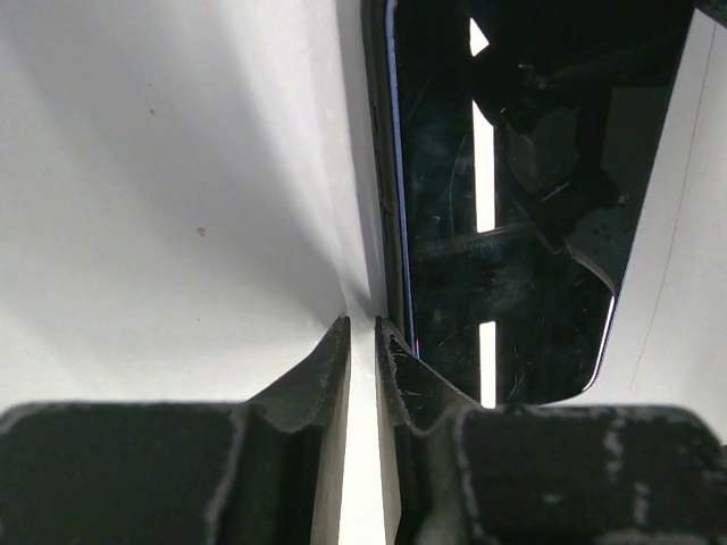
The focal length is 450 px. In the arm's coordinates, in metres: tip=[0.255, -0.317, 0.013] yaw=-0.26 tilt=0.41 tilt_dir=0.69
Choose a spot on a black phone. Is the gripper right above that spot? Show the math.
Black phone: at (518, 110)
Going straight down, the gripper lands at: (360, 324)
Gap right in the picture ≈ 0.042 m
Gap up in the picture ≈ 0.069 m
Picture right, in the arm's axes = (cos(yaw), sin(yaw)) = (cos(-0.26), sin(-0.26)) = (0.966, -0.257)
Picture up, in the arm's axes = (-sin(yaw), cos(yaw)) = (0.257, 0.966)
Move = gap right × picture right + gap up × picture up = 0.042 × (0.966, -0.257) + 0.069 × (0.257, 0.966) = (0.058, 0.056) m
New position = tip + move = (0.255, -0.317) + (0.058, 0.056) = (0.313, -0.261) m
Distance to move = √(0.058² + 0.056²) = 0.081 m
Lined up (within 0.02 m)? 0.081 ≥ 0.02, so no
